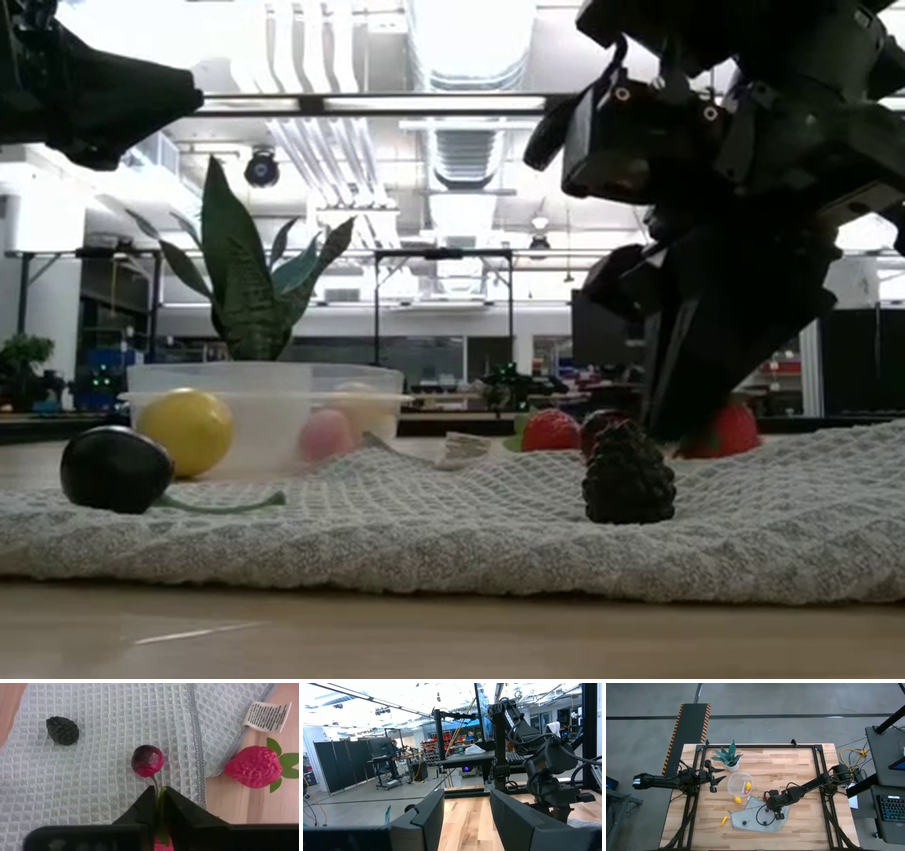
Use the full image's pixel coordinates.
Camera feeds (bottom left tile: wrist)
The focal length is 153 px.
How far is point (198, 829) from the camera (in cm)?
5.6
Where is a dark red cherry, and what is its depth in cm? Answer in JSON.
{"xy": [147, 760], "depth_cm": 10.4}
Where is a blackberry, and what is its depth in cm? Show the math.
Pixel: (62, 730)
Edges: (62, 717), (62, 744)
Apparent span = 744 - 717 = 27 px
True span ≈ 2.2 cm
Depth = focal length · true span / apparent span = 153 · 2.2 / 27 = 12.5 cm
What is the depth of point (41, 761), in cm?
12.4
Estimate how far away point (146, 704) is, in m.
0.134
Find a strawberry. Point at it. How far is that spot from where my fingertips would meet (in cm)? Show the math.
Where the fingertips would meet: at (163, 792), depth ≈ 10.9 cm
Strawberry: at (254, 767), depth ≈ 10.2 cm
Forward = object depth - fingertip depth = 10.2 - 10.9 = -0.7 cm
Right of the fingertips ≈ 6.1 cm
Down from the fingertips ≈ -1.8 cm
Distance = √(forward² + right² + down²) = √((-0.7)² + 6.1² + (-1.8)²) = 6.4 cm
